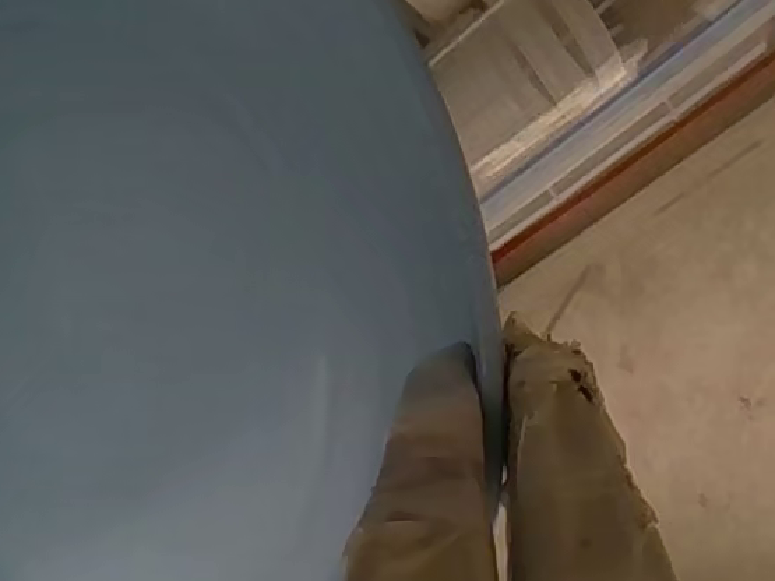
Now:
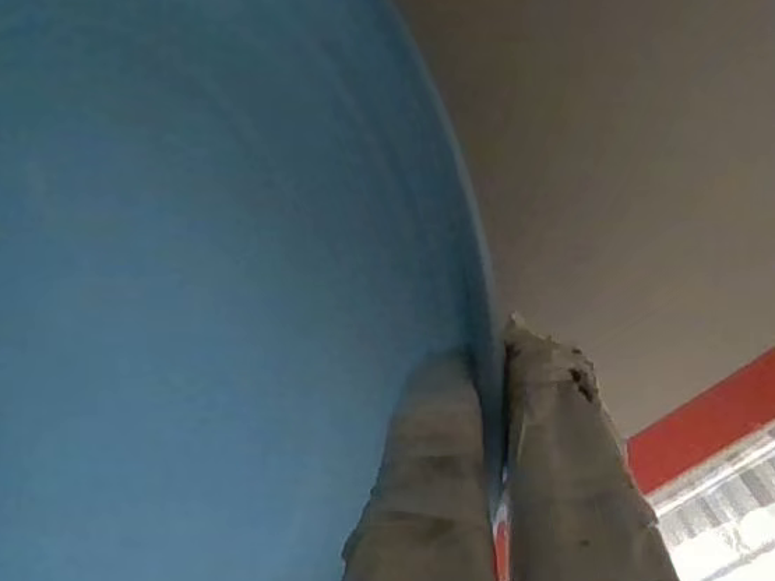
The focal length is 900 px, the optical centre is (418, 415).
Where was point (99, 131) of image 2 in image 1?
out of view
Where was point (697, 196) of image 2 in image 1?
out of view
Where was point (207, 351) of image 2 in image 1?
out of view
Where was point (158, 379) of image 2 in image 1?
out of view
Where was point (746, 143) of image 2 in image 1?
out of view
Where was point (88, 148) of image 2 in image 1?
out of view
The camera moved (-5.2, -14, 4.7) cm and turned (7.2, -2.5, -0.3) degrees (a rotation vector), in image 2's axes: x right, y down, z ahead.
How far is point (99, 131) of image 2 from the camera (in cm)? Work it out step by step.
In image 1: out of view, so can't triangulate
Estimated depth ~ 16.4 cm
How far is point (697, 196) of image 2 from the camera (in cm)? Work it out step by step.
In image 1: out of view, so can't triangulate
Estimated depth ~ 13.1 cm
